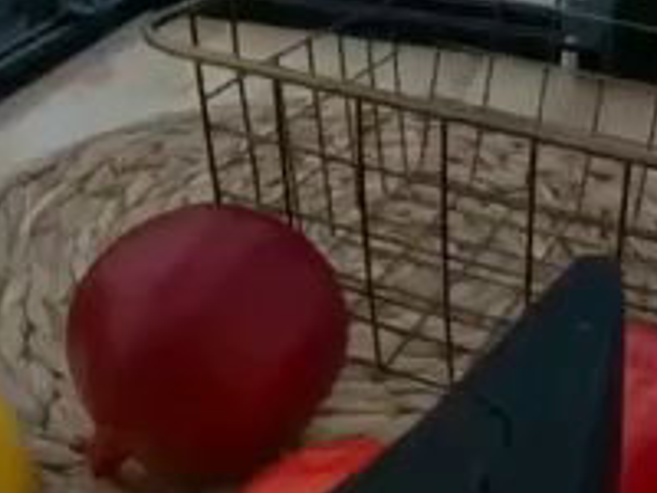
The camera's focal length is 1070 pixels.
> Give the depth of the spot at pixel (106, 202) relative to the camera.
About 52.1 cm
> Give the depth of the spot at pixel (560, 241) relative to the camera.
About 49.7 cm
> Give the depth of the spot at pixel (116, 205) relative to the camera.
About 51.8 cm
> Give the depth of the spot at pixel (425, 67) relative to the camera.
About 71.6 cm
